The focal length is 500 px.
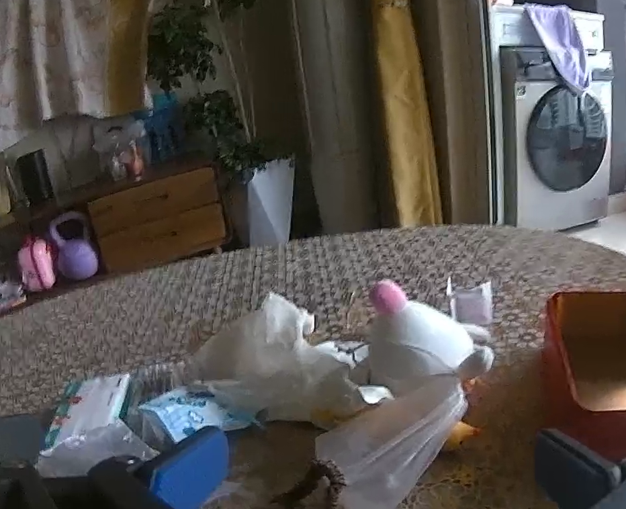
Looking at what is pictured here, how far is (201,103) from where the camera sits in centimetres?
182.4

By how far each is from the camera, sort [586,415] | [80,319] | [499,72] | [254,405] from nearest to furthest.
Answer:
1. [586,415]
2. [254,405]
3. [80,319]
4. [499,72]

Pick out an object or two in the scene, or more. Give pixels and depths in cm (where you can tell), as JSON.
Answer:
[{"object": "crumpled white bag", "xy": [266, 351], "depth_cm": 44.0}, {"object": "clear plastic bag", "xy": [394, 449]}, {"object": "washing machine", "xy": [559, 146], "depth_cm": 180.4}, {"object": "small pink packet", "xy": [470, 302], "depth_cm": 49.0}, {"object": "blue-printed packet", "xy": [187, 405], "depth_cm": 41.4}, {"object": "white plush toy", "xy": [418, 342], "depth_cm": 36.7}]

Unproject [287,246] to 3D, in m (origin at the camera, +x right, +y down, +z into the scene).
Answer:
(-0.041, -0.014, 0.810)

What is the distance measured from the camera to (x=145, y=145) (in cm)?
187.0

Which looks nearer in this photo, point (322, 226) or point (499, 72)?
point (499, 72)

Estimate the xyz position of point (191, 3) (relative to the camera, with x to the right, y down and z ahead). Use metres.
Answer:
(-0.482, -0.955, 1.693)

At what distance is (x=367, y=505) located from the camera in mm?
294

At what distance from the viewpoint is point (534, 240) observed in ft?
2.260

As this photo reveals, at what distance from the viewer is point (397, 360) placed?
36.8 cm

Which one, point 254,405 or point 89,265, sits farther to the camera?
point 89,265

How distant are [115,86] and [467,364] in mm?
1821

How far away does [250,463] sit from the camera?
373 millimetres

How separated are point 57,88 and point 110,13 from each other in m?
0.349

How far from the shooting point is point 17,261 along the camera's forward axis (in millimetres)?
1725

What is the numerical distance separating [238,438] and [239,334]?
10.3 centimetres

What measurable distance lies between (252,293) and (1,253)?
162.3 centimetres

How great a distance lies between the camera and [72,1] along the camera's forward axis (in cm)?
159.5
